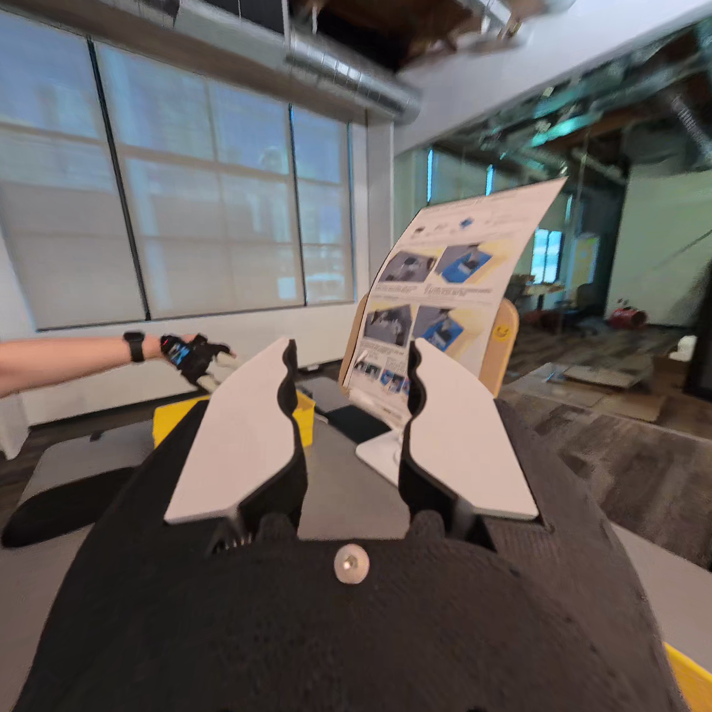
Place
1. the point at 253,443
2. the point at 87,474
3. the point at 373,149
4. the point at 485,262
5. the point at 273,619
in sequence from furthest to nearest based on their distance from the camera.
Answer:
the point at 373,149 > the point at 87,474 > the point at 485,262 > the point at 253,443 > the point at 273,619

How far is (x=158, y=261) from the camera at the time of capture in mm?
2618

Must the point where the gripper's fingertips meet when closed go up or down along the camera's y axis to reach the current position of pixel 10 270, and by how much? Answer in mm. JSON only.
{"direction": "up", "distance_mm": 589}

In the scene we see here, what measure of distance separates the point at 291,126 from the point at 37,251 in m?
2.46

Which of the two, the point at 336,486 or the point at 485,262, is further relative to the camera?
the point at 336,486

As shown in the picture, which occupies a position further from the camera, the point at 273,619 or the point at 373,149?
the point at 373,149

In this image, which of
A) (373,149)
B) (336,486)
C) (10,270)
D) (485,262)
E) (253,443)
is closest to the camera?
(253,443)

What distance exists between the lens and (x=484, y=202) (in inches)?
20.98

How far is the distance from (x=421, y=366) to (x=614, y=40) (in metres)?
3.07

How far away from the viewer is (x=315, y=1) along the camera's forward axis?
7.477 feet

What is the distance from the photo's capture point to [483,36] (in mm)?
2437

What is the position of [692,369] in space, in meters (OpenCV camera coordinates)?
(0.729, 0.029, 0.648)

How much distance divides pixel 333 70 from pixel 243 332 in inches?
93.93

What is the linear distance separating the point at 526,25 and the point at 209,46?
2.36 meters

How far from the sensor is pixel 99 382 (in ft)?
8.07

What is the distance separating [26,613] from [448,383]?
57.0 cm

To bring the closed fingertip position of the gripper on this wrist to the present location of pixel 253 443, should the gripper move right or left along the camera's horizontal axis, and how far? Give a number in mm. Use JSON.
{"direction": "left", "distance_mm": 25}

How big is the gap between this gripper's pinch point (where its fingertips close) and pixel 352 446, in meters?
0.56

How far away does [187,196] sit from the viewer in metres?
2.65

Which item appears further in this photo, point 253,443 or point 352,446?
point 352,446

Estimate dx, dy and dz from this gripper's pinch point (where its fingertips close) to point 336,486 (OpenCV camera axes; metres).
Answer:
(-0.034, 0.246, 0.401)

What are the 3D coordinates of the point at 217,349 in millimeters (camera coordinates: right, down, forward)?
(-299, -15, 646)

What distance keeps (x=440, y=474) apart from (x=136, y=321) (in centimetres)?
312.5

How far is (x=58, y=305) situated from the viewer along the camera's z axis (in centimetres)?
228.8

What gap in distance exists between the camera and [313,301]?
11.807 feet

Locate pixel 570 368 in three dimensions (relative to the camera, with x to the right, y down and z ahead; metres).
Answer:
(2.255, 0.134, 3.134)

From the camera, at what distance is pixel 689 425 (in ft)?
6.88
